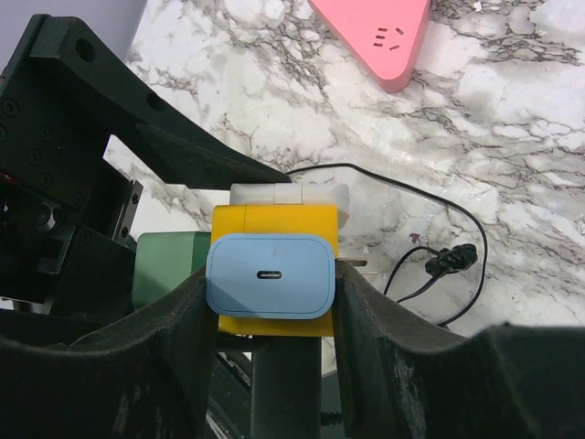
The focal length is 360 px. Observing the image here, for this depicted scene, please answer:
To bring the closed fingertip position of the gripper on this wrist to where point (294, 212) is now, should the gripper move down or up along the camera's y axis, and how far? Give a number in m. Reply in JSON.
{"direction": "up", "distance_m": 0.024}

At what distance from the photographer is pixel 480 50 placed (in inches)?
11.30

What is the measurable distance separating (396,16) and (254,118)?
0.181 meters

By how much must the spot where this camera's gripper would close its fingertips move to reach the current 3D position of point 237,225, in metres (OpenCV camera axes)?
(-0.021, -0.018, 0.016)

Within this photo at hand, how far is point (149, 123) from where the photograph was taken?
0.151 m

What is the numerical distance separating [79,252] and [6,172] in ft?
0.145

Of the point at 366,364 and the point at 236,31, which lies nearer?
the point at 366,364

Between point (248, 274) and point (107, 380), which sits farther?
point (248, 274)

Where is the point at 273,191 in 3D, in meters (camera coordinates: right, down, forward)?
(-0.011, -0.016, 0.184)

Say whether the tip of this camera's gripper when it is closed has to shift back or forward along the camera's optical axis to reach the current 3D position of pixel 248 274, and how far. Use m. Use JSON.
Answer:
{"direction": "back", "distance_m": 0.033}

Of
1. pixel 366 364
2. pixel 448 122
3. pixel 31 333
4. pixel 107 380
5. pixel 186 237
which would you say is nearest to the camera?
pixel 107 380

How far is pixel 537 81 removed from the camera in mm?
265

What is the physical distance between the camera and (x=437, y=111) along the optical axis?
30.3cm

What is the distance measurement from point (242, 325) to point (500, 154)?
0.789 ft

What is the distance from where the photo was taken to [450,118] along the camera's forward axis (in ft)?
0.974

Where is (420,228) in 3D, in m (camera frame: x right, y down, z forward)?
(0.107, 0.005, 0.305)

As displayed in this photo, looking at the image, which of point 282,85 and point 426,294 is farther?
point 282,85

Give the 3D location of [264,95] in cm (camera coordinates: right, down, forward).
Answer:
(-3.4, -14.2, 40.2)

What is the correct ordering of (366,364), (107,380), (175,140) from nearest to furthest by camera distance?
(107,380) < (366,364) < (175,140)

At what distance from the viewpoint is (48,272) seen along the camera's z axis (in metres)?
0.144

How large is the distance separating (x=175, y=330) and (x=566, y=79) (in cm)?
31.1

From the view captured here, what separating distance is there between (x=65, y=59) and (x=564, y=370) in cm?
15.3

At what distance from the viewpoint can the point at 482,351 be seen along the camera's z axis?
36 mm

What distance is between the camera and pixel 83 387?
0.162 feet

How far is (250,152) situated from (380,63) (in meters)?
0.173

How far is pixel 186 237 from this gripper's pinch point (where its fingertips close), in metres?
0.058

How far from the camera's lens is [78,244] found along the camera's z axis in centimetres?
15.0
